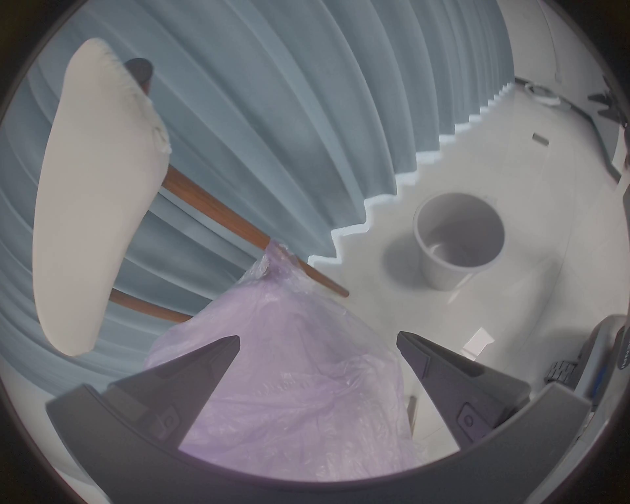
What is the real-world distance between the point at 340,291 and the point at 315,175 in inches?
14.98

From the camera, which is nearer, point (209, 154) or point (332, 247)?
point (209, 154)

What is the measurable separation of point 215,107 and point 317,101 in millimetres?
284

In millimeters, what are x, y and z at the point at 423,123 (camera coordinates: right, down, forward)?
(477, -560, 550)

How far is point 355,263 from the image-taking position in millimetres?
665

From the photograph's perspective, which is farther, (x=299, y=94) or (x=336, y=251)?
(x=336, y=251)

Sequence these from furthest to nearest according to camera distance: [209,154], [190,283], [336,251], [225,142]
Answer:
1. [336,251]
2. [190,283]
3. [209,154]
4. [225,142]

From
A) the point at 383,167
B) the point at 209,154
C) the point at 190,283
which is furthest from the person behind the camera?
the point at 383,167

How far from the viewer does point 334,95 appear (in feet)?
1.23

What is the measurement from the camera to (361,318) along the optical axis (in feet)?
1.81

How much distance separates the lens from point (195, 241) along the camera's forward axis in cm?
39.8

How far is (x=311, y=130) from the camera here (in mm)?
373

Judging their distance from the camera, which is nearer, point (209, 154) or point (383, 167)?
point (209, 154)

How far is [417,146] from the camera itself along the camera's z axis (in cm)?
64.9

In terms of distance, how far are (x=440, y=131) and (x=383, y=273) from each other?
0.81m

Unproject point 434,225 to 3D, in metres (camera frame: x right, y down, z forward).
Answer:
(0.357, -0.078, 0.437)

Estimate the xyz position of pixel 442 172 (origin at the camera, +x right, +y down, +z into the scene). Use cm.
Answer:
(59.5, -37.1, 63.1)

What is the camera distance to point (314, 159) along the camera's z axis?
17.67 inches

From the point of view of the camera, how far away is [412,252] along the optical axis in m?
0.57

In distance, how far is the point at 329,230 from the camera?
70.2 centimetres

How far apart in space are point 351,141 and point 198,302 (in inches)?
28.64

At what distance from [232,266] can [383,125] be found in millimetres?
722

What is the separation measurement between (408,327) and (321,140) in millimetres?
601
